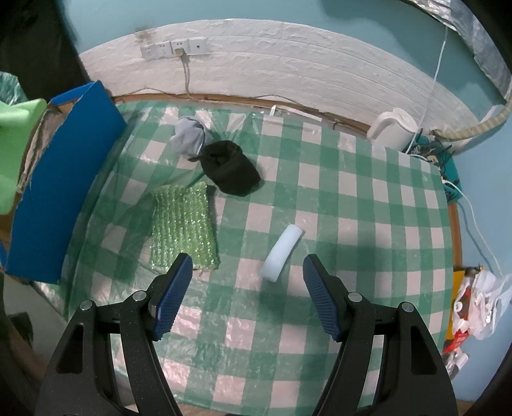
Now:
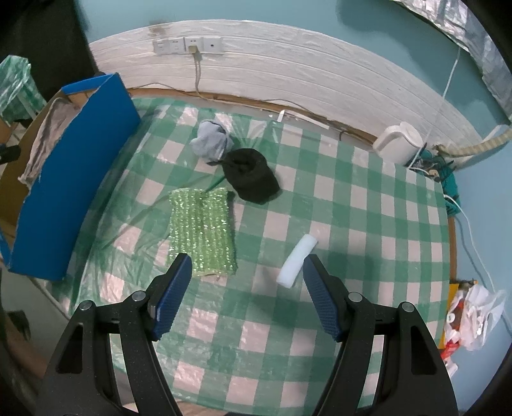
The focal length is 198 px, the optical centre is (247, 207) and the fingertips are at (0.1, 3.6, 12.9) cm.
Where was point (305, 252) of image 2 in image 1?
[290, 243]
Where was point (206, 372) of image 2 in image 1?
[191, 370]
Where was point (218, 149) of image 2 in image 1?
[196, 145]
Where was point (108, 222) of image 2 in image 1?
[96, 224]
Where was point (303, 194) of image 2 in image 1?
[286, 183]
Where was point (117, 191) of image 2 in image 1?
[103, 193]
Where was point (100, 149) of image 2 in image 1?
[87, 154]
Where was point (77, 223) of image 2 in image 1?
[69, 227]
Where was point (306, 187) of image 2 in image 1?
[290, 176]
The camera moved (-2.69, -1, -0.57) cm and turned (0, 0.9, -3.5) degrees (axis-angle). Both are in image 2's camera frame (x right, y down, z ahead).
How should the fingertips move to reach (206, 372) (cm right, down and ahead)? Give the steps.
Same point in image 1: (191, 370)
Lens distortion: too large to triangulate
Estimated depth ≈ 15.7 cm
Right of the camera ≈ -4.5 cm
Down from the camera ≈ 18.2 cm
From the fingertips = (right, down, depth) - fingertips = (-4.5, 18.2, 15.7) - (0.1, 3.6, 12.9) = (-4.6, 14.6, 2.8) cm
Between the fingers? no
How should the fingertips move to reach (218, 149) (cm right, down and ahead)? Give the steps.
Same point in image 1: (196, 145)
Lens distortion: too large to triangulate
Estimated depth ≈ 23.9 cm
Right of the camera ≈ -3.7 cm
Down from the camera ≈ -7.2 cm
From the fingertips = (right, down, depth) - fingertips = (-3.7, -7.2, 23.9) - (0.1, 3.6, 12.9) = (-3.8, -10.8, 11.0) cm
Between the fingers? no
